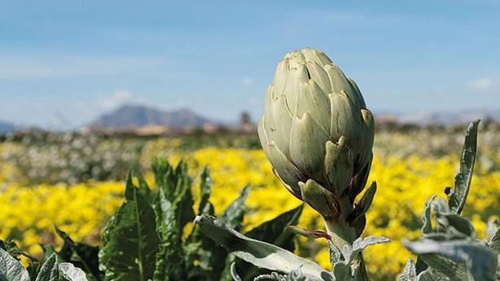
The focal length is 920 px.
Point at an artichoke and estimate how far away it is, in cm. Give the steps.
Position in the image: (318, 136)
Edges: (296, 51), (349, 239)
Apparent size = √((349 - 296)² + (239 - 51)²) = 195 px
Physical size ≈ 12.2 cm
Distance = focal length × physical size / apparent size = 920 × 12.2 / 195 = 57.6 cm
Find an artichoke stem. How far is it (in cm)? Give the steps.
Position in the image: (339, 233)
Edges: (325, 219), (352, 244)
Apparent size = √((352 - 325)² + (244 - 219)²) = 37 px
Physical size ≈ 2.4 cm
Distance = focal length × physical size / apparent size = 920 × 2.4 / 37 = 59.7 cm
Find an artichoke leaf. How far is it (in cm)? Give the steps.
Position in the image: (308, 146)
Edges: (303, 115), (313, 177)
Apparent size = √((313 - 303)² + (177 - 115)²) = 63 px
Physical size ≈ 3.9 cm
Distance = focal length × physical size / apparent size = 920 × 3.9 / 63 = 57.0 cm
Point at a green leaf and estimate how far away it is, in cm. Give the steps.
Position in the image: (464, 170)
Edges: (454, 212), (477, 119)
Apparent size = √((477 - 454)² + (212 - 119)²) = 96 px
Physical size ≈ 6.1 cm
Distance = focal length × physical size / apparent size = 920 × 6.1 / 96 = 58.5 cm
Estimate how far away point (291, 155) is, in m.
0.574
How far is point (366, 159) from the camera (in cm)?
59.2
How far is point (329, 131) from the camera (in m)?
0.571
